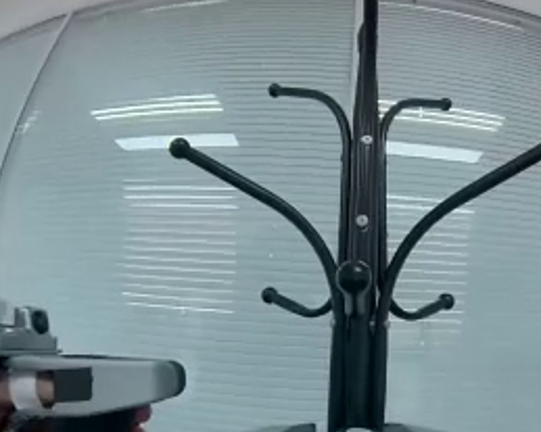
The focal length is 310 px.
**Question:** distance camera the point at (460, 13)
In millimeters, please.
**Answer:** 914 millimeters

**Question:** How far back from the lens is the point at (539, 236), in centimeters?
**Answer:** 60.8 centimeters

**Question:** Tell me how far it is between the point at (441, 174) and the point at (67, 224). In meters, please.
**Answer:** 1.044 meters

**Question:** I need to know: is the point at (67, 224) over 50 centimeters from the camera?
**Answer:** Yes

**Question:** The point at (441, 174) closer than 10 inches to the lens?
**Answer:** No

